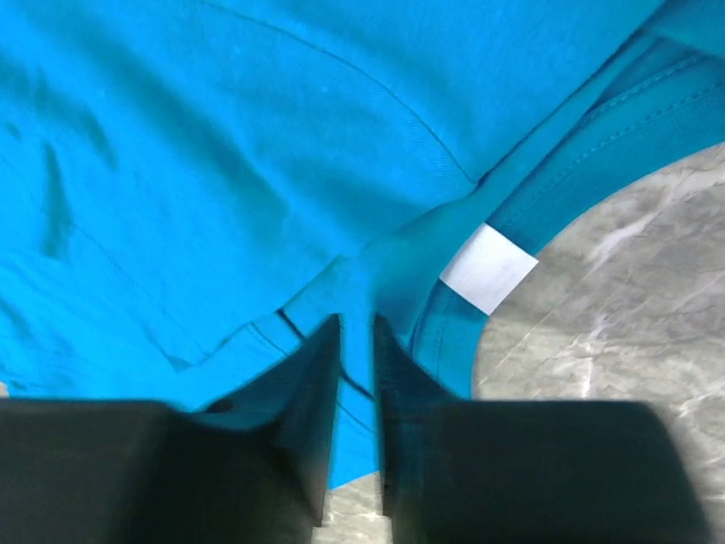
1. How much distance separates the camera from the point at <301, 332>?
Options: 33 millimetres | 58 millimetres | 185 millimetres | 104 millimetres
185 millimetres
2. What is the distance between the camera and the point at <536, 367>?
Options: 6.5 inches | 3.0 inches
6.5 inches
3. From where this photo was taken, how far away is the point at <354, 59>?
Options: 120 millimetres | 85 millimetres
120 millimetres
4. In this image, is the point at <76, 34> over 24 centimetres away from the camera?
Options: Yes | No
No
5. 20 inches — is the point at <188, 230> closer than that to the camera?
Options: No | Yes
Yes
